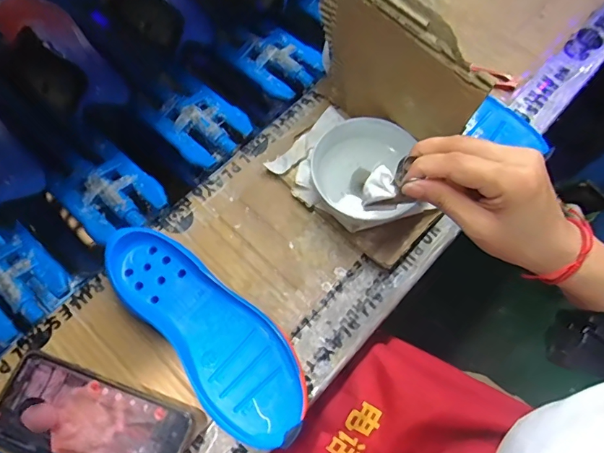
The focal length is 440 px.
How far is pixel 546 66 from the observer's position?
0.552m

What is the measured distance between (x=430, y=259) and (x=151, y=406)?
300mm

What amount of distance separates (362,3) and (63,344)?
15.65 inches

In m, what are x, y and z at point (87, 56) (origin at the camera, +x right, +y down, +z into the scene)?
(-0.258, -0.204, 0.531)

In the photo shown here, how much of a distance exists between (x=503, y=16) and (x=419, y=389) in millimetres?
478

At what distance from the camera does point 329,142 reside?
1.447ft

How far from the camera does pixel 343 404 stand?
1.464ft

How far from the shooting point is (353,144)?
45.0 centimetres

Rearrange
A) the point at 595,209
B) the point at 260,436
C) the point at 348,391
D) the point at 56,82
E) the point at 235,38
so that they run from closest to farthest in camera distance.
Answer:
the point at 260,436
the point at 348,391
the point at 56,82
the point at 235,38
the point at 595,209

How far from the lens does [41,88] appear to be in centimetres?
50.9

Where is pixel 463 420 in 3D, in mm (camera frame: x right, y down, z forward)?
(152, 184, 414)

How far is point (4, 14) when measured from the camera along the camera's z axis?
21.80 inches

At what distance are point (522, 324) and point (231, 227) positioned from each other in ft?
1.314

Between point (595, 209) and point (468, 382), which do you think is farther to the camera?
point (595, 209)

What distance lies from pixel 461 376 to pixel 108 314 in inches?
14.53

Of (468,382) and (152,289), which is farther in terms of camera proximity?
(468,382)

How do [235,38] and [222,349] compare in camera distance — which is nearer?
[222,349]

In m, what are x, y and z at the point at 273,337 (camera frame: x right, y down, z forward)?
(-0.026, 0.100, 0.393)

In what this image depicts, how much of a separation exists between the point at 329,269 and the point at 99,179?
28.5 centimetres

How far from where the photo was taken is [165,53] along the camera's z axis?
539 millimetres

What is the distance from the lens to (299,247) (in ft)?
1.483

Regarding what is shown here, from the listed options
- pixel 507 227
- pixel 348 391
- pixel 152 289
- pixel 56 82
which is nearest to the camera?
pixel 507 227

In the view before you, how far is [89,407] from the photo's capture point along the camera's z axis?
374 millimetres
